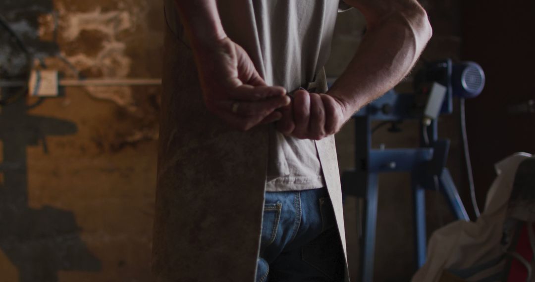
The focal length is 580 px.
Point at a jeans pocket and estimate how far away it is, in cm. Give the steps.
Pixel: (270, 223)
Endpoints: (263, 249), (275, 203)
Apparent size = sqrt((275 - 263)^2 + (249 - 203)^2) = 48 px
Real size ≈ 9.0 cm
Distance = focal length * real size / apparent size = 580 * 9.0 / 48 = 108.8 cm
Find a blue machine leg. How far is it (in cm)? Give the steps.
Pixel: (419, 221)
Endpoints: (413, 174), (420, 267)
Apparent size = sqrt((420 - 413)^2 + (267 - 174)^2) = 93 px
Real size ≈ 42.0 cm
Distance = focal length * real size / apparent size = 580 * 42.0 / 93 = 261.9 cm
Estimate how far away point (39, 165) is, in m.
2.78
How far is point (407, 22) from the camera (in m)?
1.17
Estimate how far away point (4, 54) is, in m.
2.73
